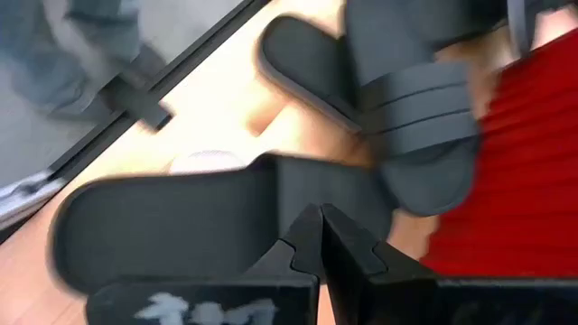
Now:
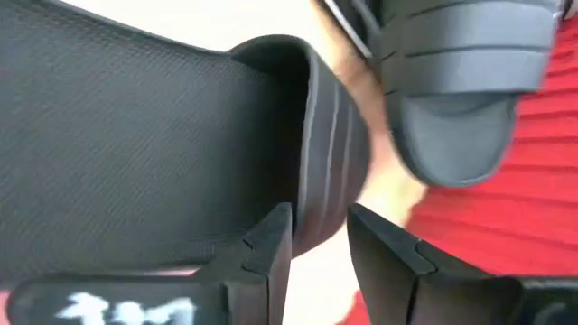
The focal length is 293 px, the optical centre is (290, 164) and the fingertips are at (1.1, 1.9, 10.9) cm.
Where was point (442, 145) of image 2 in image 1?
[419, 185]
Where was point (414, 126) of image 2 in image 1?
[392, 178]
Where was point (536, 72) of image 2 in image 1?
[470, 124]
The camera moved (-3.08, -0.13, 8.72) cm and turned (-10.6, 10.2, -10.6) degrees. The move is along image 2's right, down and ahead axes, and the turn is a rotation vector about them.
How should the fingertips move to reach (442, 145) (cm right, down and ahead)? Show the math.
Match in image 1: (419, 185)
Lens distortion: small
With the camera's turn undone = (419, 185) rotated by (10.6, -10.2, 10.6) degrees = (360, 149)
Shift in x = 360 - 442 = -82 px
Pixels from centre = 360 - 290 = 70 px
Depth = (focal length * move right - pixels from centre * move ahead) / shift = (293 * (-3.08) - 70 * 8.72) / (-82) = (-902.44 - 610.4) / (-82) = -1512.84 / (-82) = 18.4 cm
Right of the camera ~ 9.7 cm
Down from the camera ~ -1.2 cm
From the fingertips = (right, down, depth) - fingertips = (9.7, -1.2, 18.4) - (1.1, 1.9, 10.9) = (8.6, -3.1, 7.5) cm
If I closed now, would that point be between the fingertips? no
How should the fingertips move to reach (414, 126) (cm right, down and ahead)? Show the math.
Match in image 1: (392, 178)
Lens distortion: small
With the camera's turn undone = (392, 178) rotated by (10.6, -10.2, 10.6) degrees = (338, 137)
Shift in x = 338 - 414 = -76 px
Pixels from centre = 338 - 290 = 48 px
Depth = (focal length * move right - pixels from centre * move ahead) / shift = (293 * (-3.08) - 48 * 8.72) / (-76) = (-902.44 - 418.56) / (-76) = -1321 / (-76) = 17.4 cm
Right of the camera = (x - centre x) * depth / focal length = (414 - 290) * 17.4 / 293 = 7.4 cm
Down from the camera = (y - centre y) * depth / focal length = (126 - 164) * 17.4 / 293 = -2.3 cm
From the fingertips = (right, down, depth) - fingertips = (7.4, -2.3, 17.4) - (1.1, 1.9, 10.9) = (6.3, -4.2, 6.5) cm
If I closed now, would that point be between the fingertips? no
